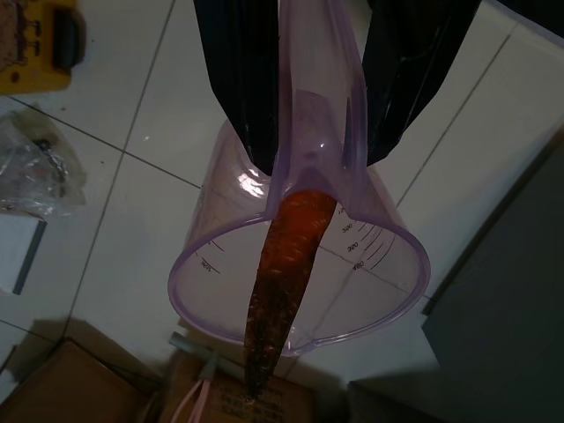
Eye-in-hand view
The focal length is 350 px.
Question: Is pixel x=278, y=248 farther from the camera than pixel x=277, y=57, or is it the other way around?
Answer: pixel x=278, y=248

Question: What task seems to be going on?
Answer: The gripper seems to be pouring a carrot out of a measuring cup.

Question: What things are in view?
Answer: A carrot, a clear purple-tinted measuring cup, black gripper fingers, a plastic bag, cardboard boxes and a yellow object on a tiled floor.

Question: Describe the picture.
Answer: A black gripper holds a translucent purple measuring cup with a carrot sticking out of it, above a pale tiled floor with boxes and other items around.

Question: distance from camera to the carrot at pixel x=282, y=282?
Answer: 9.6 centimetres

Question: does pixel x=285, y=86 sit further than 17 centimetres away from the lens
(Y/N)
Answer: N

